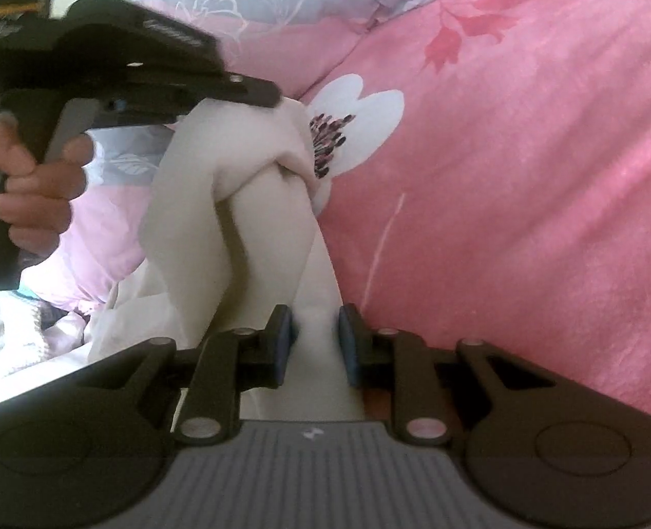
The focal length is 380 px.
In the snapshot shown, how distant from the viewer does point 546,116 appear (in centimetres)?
14.1

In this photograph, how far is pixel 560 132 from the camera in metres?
0.13

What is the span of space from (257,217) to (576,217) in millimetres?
130

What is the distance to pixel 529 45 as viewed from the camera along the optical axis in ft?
0.55

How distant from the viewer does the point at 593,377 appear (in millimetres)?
77

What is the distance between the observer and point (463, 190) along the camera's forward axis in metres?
0.16

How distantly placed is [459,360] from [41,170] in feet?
0.54

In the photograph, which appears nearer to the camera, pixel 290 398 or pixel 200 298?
pixel 290 398

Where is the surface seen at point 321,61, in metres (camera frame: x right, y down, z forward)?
(-0.004, -0.220, 0.378)

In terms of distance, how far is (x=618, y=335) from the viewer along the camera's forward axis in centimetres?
7.7

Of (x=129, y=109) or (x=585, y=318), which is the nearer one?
(x=585, y=318)

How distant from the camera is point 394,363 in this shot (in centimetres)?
8.8

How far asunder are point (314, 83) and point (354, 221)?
0.27m

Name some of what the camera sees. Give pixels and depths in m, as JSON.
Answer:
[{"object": "pink floral bedspread", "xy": [537, 197], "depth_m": 0.126}]

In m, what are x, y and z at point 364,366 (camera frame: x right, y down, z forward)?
(0.010, 0.026, 0.094)

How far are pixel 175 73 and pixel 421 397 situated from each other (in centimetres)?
15.7

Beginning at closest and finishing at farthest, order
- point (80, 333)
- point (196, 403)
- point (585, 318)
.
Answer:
point (196, 403) → point (585, 318) → point (80, 333)

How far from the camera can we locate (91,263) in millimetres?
489
